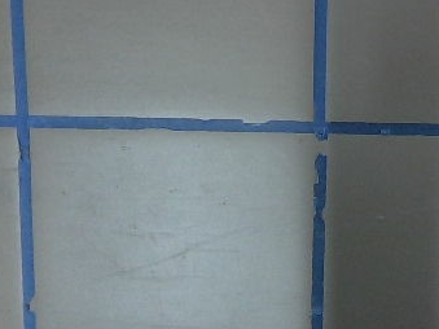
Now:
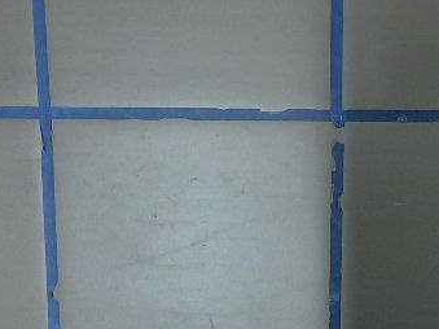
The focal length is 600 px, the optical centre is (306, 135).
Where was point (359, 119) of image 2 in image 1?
[342, 132]
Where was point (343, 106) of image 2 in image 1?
[327, 118]
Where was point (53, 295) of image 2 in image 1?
[30, 307]
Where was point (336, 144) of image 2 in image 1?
[319, 156]
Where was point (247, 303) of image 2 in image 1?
[228, 316]
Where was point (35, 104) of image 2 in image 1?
[13, 112]
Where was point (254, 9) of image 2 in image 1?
[238, 20]
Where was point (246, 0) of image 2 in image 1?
[230, 10]
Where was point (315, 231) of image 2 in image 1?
[297, 243]
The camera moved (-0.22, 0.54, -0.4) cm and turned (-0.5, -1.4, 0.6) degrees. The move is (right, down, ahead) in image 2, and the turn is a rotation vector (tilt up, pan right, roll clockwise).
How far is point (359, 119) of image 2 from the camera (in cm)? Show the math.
Match in image 1: (342, 132)
Lens distortion: small
Without the rotation = (342, 132) rotated by (0.5, 1.4, -0.6) degrees = (357, 126)
Shift in y = 126 - 119 = 7 px, too small to triangulate
Depth by eye ≈ 49.3 cm
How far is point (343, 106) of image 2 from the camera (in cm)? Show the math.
Match in image 1: (327, 118)
Lens distortion: small
Without the rotation = (327, 118) rotated by (0.5, 1.4, -0.6) degrees = (341, 112)
Shift in y = 112 - 106 = 6 px, too small to triangulate
Depth by eye ≈ 49.2 cm
